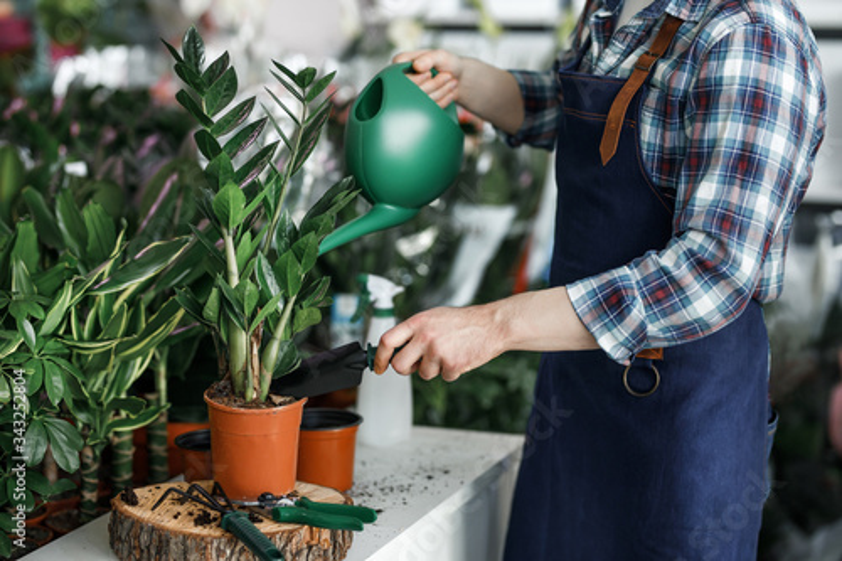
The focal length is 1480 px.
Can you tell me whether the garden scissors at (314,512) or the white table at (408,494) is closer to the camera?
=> garden scissors
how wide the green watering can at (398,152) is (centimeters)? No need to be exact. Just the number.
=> 17
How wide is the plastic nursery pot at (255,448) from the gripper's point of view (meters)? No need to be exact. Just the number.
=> 0.11
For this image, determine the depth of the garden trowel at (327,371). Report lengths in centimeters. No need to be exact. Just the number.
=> 191
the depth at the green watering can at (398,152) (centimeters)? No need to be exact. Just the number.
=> 207
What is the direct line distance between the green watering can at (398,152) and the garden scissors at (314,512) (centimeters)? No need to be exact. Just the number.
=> 54
